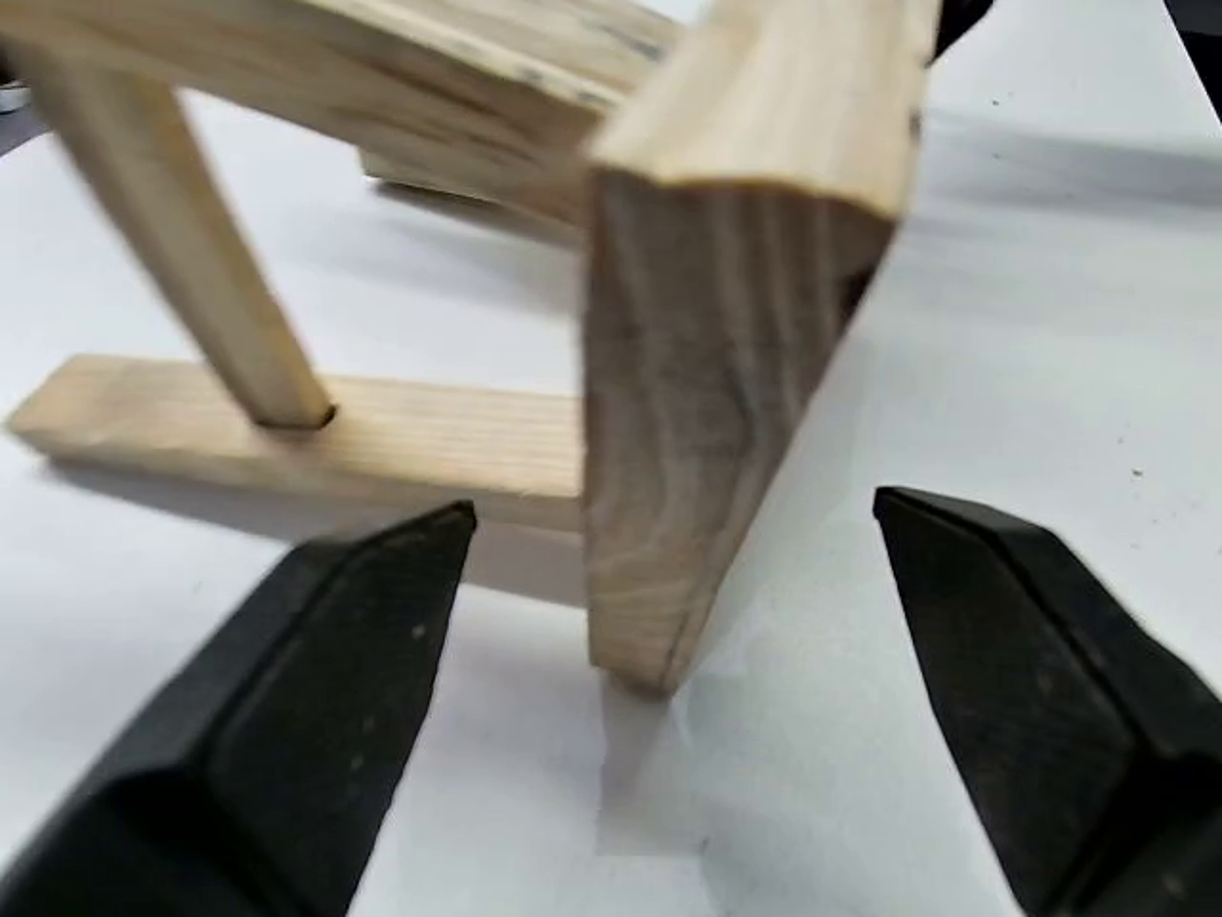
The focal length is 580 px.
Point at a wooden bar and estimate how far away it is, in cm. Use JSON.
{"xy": [121, 123], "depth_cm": 10.1}
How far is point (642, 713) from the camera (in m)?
0.133
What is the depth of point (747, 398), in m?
0.064
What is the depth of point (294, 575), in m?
0.062
